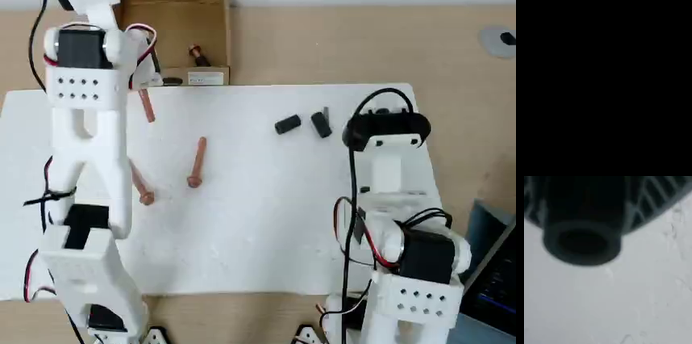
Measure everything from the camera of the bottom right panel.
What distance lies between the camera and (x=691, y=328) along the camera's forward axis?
8.80 inches

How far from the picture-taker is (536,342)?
0.814ft

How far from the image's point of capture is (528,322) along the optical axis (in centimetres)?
25.1

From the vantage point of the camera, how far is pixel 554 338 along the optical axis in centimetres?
24.6

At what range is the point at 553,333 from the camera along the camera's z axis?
0.246 m

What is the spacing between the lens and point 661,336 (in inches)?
8.97

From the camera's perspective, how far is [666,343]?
0.226 meters
